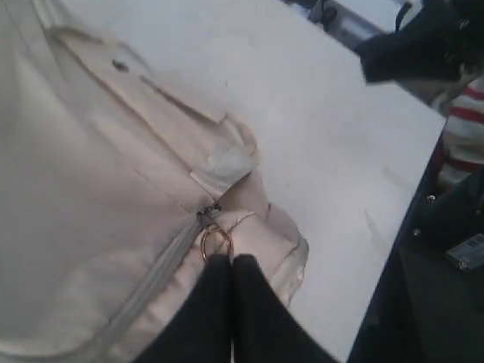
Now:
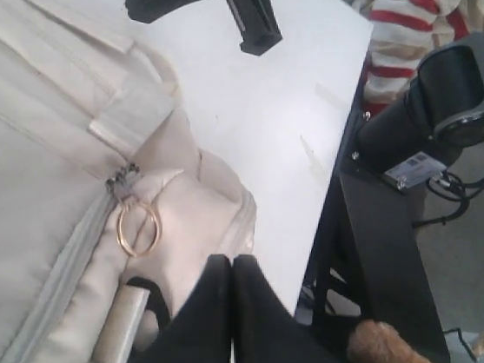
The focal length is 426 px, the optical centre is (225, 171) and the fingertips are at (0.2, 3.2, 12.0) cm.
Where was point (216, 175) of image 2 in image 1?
[280, 222]
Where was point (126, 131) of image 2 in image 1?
[216, 181]
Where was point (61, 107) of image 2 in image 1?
[171, 159]
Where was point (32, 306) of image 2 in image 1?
[141, 282]
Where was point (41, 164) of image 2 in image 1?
[153, 198]
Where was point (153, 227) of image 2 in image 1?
[227, 249]
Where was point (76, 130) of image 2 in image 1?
[180, 177]
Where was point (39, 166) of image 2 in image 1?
[151, 199]
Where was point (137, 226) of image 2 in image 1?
[216, 246]
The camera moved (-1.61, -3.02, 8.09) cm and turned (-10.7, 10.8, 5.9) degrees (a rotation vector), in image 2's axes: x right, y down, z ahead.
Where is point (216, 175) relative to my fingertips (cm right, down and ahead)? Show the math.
Match in image 1: (280, 222)
Lens distortion: small
Corrected for the turn = (280, 222) rotated by (10.7, -10.8, -5.9) degrees = (200, 140)
Shift in y = 140 − 175 = -35 px
Pixels from centre = 140 − 171 = -31 px
Depth = (focal length × move down − pixels from centre × move ahead) ÷ shift = (426 × (-3.02) − (-31) × 8.09) ÷ (-35) = (-1286.52 − (-250.79)) ÷ (-35) = -1035.73 ÷ (-35) = 29.6 cm
Right of the camera = (x − centre x) × depth ÷ focal length = (216 − 225) × 29.6 ÷ 426 = -0.6 cm
Down from the camera = (y − centre y) × depth ÷ focal length = (175 − 171) × 29.6 ÷ 426 = 0.3 cm
From the fingertips = (right, down, depth) − fingertips = (-0.6, 0.3, 29.6) − (0.2, 3.2, 12.0) = (-0.8, -2.9, 17.6) cm
Between the fingers? no
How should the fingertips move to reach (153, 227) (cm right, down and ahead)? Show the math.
Match in image 1: (227, 249)
Lens distortion: small
Corrected for the turn = (227, 249) rotated by (10.7, -10.8, -5.9) degrees = (150, 173)
Shift in y = 173 − 227 = -54 px
Pixels from centre = 173 − 171 = 2 px
Depth = (focal length × move down − pixels from centre × move ahead) ÷ shift = (426 × (-3.02) − 2 × 8.09) ÷ (-54) = (-1286.52 − 16.18) ÷ (-54) = -1302.7 ÷ (-54) = 24.1 cm
Right of the camera = (x − centre x) × depth ÷ focal length = (153 − 225) × 24.1 ÷ 426 = -4.1 cm
Down from the camera = (y − centre y) × depth ÷ focal length = (227 − 171) × 24.1 ÷ 426 = 3.2 cm
From the fingertips = (right, down, depth) − fingertips = (-4.1, 3.2, 24.1) − (0.2, 3.2, 12.0) = (-4.3, 0.0, 12.1) cm
Between the fingers? no
